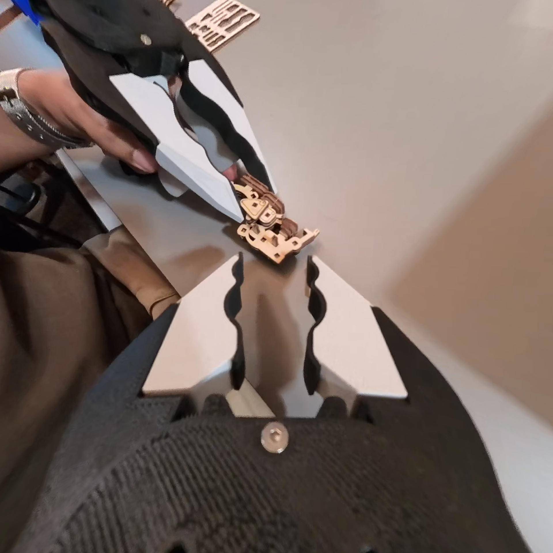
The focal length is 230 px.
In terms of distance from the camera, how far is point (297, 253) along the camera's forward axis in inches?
6.78

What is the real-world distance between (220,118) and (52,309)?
0.678 ft

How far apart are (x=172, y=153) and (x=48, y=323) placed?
0.172m

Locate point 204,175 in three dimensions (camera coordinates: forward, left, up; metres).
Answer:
(0.145, 0.045, 0.063)

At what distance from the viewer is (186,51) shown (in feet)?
0.515

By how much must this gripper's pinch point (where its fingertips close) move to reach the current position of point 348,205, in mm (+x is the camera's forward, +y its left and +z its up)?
(25, -55, 40)

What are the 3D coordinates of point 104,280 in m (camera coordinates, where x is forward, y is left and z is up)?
(0.259, 0.191, -0.005)

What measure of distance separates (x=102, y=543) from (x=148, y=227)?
8.52 inches

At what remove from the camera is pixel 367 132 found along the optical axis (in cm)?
19.5

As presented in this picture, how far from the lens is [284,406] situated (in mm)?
142

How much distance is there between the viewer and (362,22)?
242mm

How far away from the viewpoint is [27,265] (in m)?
0.219

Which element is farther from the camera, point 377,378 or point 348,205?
point 348,205

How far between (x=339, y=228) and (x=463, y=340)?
0.102 m

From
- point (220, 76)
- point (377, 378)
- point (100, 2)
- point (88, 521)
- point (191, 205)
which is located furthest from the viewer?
point (191, 205)

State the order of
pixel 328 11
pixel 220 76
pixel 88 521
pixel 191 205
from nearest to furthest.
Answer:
pixel 88 521, pixel 220 76, pixel 191 205, pixel 328 11

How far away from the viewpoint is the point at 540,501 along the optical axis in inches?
4.19

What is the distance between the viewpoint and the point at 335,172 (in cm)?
18.9

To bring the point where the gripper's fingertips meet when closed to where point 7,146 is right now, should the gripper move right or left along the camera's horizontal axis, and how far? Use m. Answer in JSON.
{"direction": "left", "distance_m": 0.254}

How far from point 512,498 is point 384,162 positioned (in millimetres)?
209

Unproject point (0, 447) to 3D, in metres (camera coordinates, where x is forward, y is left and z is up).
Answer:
(0.133, 0.158, -0.098)

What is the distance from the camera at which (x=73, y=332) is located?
190mm

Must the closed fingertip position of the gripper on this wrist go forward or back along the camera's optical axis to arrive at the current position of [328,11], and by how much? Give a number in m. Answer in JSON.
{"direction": "forward", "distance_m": 0.107}

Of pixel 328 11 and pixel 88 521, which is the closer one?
pixel 88 521

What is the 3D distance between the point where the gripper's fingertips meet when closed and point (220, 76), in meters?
0.137

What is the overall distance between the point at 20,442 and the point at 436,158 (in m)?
0.333

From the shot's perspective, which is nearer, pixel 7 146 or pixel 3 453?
pixel 3 453
